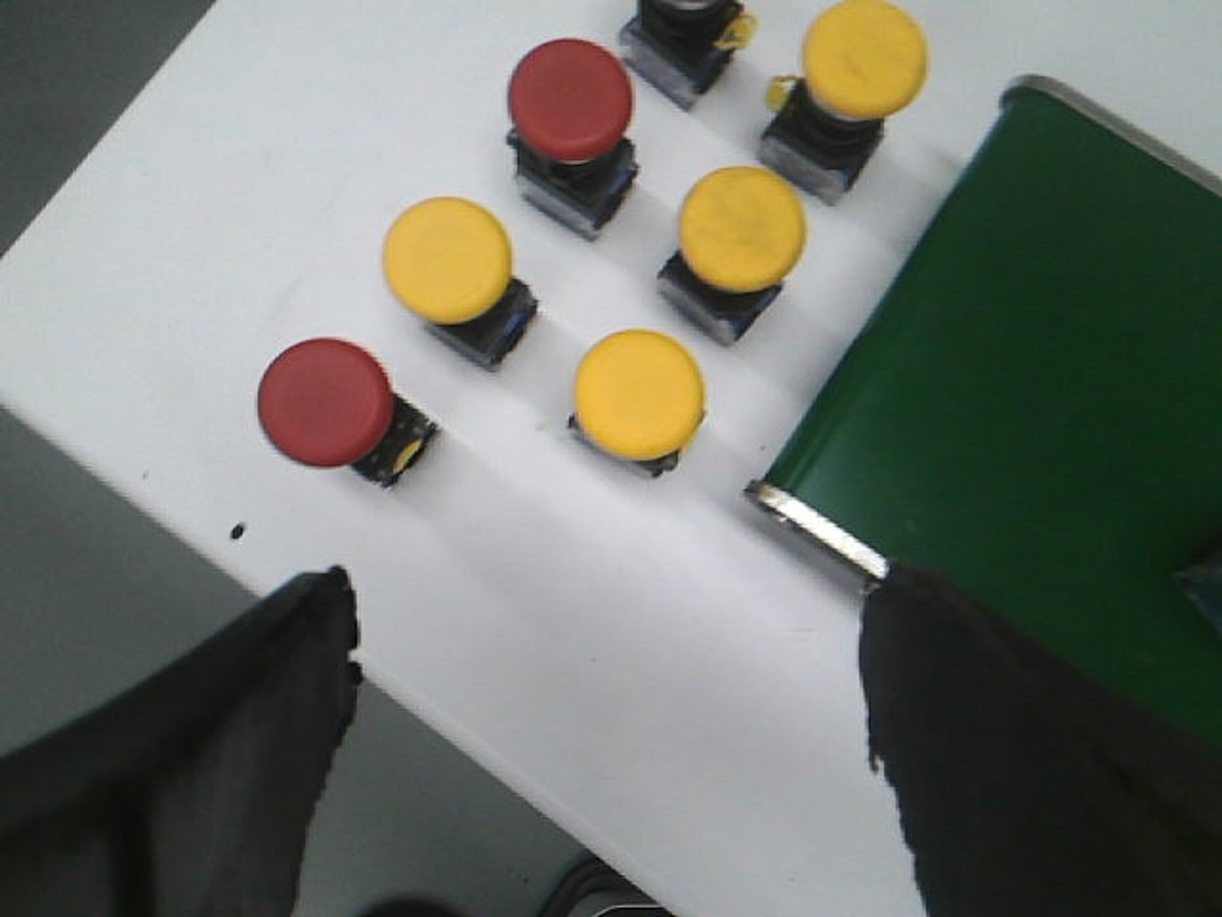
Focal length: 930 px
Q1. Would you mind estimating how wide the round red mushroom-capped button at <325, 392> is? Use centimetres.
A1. 4 cm

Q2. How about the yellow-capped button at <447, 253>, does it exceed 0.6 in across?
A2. yes

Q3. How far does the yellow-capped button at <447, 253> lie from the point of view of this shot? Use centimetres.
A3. 27 cm

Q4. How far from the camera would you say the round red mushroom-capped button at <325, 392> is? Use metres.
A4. 0.27 m

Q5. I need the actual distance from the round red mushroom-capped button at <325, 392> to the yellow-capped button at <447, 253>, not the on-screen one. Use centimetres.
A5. 5 cm

